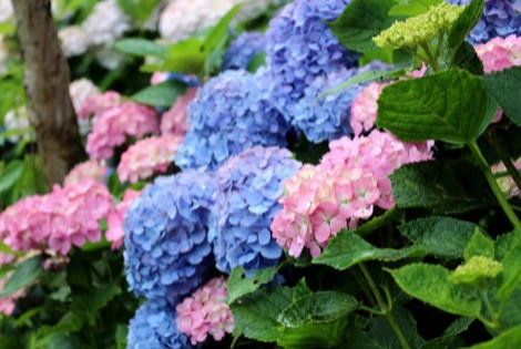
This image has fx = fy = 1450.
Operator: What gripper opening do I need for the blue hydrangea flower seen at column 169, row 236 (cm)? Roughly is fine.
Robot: 12 cm
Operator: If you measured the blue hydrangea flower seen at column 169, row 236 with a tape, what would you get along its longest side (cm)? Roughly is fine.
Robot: 18 cm
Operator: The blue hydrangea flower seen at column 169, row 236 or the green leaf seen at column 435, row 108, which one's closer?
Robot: the green leaf
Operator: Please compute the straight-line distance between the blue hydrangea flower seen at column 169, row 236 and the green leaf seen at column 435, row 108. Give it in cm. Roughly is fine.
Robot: 59 cm
